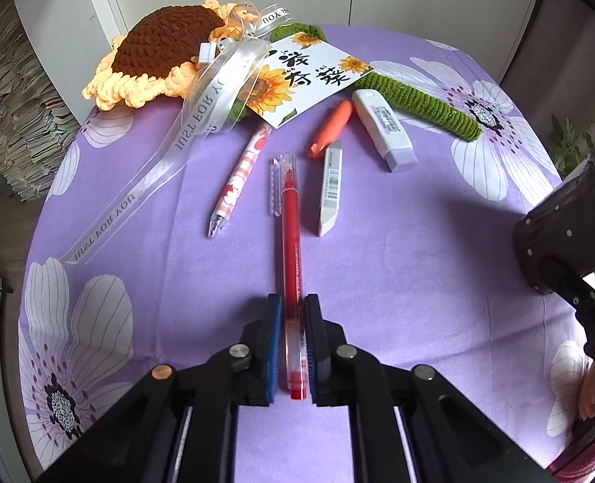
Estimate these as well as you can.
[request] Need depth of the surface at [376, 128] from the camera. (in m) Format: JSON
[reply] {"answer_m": 0.158}
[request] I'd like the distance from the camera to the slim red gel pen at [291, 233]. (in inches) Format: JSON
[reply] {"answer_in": 5.4}
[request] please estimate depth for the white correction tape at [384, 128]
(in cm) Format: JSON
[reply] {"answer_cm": 15.5}
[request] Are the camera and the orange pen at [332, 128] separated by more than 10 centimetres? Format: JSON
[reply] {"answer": true}
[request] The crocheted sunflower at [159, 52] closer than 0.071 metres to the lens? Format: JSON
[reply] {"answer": false}
